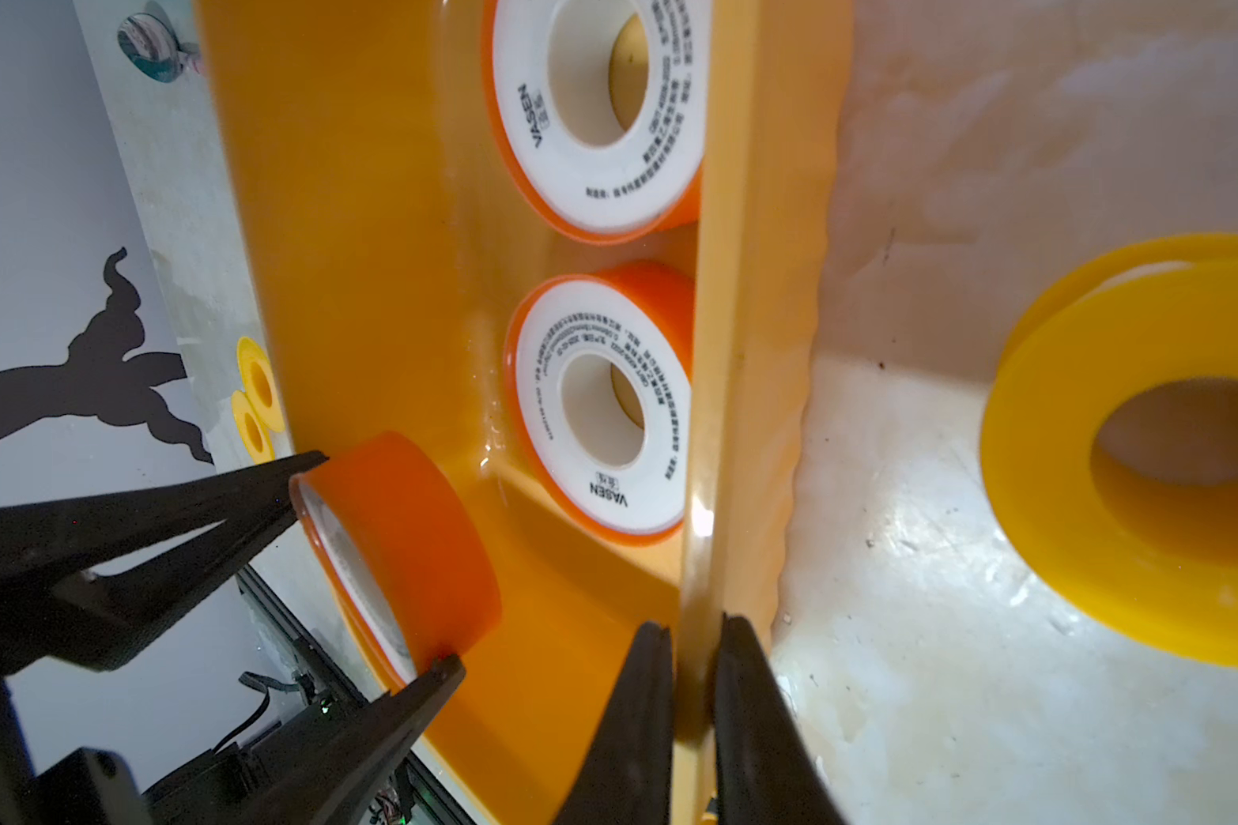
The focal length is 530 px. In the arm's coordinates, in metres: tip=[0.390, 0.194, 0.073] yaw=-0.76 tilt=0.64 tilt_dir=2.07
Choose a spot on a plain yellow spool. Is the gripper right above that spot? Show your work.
Plain yellow spool: at (1233, 456)
Spot straight below the gripper: (827, 501)
Gap right in the image ~ 0.072 m
Gap up in the image ~ 0.034 m
Image right, in the arm's axes = (cos(yaw), sin(yaw)) = (cos(-0.76), sin(-0.76)) = (0.725, -0.689)
Image up, in the arm's axes = (-sin(yaw), cos(yaw)) = (0.689, 0.725)
Move = gap right * image right + gap up * image up = 0.072 * (0.725, -0.689) + 0.034 * (0.689, 0.725) = (0.076, -0.025) m
Target = tip + move = (0.390, 0.194) + (0.076, -0.025) = (0.466, 0.169) m
Length of the move = sqrt(0.076**2 + (-0.025)**2) = 0.080 m
Lined up (within 0.02 m)? 0.080 >= 0.02, so no
